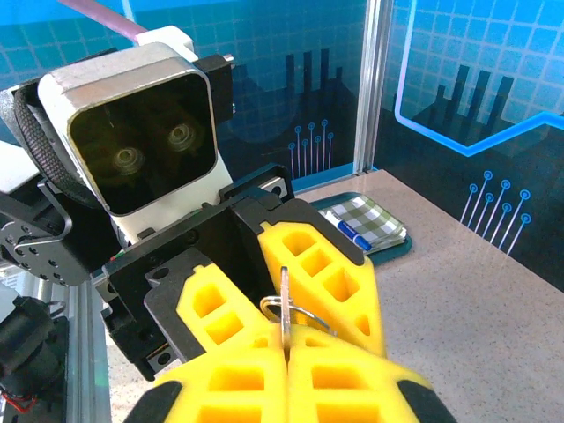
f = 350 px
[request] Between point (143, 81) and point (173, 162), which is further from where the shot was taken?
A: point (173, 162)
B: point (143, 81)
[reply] A
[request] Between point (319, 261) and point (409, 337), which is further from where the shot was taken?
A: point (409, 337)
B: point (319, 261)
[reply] A
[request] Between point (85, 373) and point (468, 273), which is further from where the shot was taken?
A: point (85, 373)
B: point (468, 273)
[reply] B
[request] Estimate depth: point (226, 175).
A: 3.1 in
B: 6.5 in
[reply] B
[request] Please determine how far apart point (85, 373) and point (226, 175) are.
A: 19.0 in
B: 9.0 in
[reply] A
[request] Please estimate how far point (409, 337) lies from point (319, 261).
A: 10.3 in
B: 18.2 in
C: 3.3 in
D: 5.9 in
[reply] B
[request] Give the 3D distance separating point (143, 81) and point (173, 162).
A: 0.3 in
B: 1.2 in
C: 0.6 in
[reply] B
